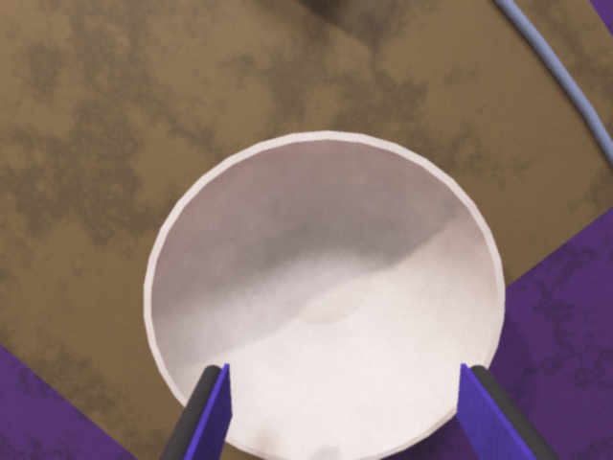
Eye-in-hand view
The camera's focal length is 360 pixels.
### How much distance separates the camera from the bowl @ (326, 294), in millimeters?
209 millimeters.

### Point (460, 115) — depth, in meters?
0.19 meters.

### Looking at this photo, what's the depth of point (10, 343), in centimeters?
22 centimeters.

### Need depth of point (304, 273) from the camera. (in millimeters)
206 millimeters.

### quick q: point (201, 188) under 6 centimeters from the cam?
Nope.

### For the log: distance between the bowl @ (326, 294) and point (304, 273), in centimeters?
2 centimeters.

